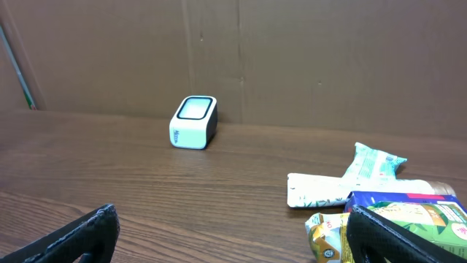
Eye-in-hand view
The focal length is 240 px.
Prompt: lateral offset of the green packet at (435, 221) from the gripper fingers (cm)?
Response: right by 17.6 centimetres

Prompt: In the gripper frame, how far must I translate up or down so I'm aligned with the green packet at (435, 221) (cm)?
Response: down by 8.5 centimetres

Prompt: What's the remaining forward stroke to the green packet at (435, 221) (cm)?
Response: 8.2 centimetres

